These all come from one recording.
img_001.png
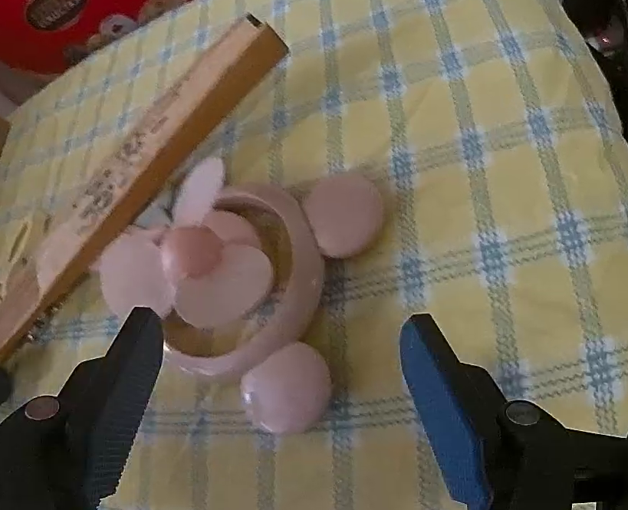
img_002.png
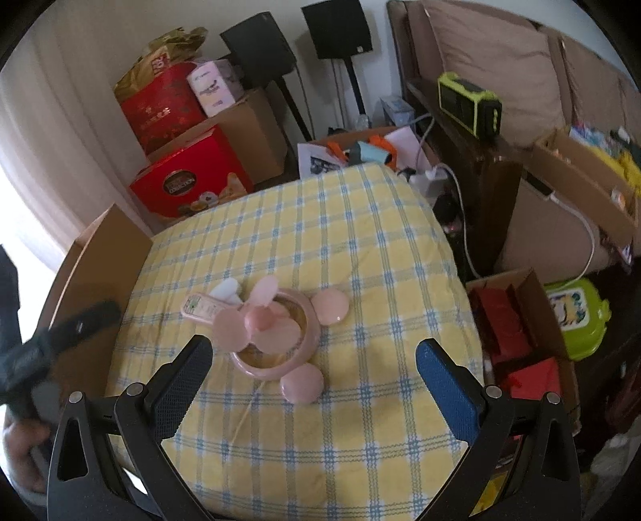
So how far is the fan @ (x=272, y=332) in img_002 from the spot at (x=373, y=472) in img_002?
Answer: 12.7 centimeters
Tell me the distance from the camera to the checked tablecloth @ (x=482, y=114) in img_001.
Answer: 17.8 centimeters
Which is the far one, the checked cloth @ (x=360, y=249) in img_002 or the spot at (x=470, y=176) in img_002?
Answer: the spot at (x=470, y=176) in img_002
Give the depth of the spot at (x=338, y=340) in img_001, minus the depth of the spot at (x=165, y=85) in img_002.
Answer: -27.6 centimeters
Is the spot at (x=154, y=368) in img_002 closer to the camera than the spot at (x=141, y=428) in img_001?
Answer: no
